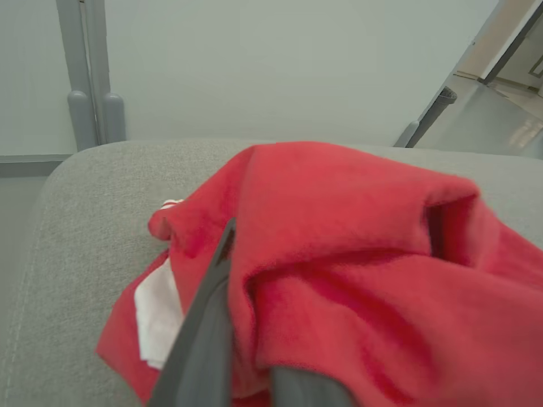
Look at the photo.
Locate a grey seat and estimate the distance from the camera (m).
(x=64, y=226), 0.210 m
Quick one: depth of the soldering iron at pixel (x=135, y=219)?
I can't see the soldering iron here.
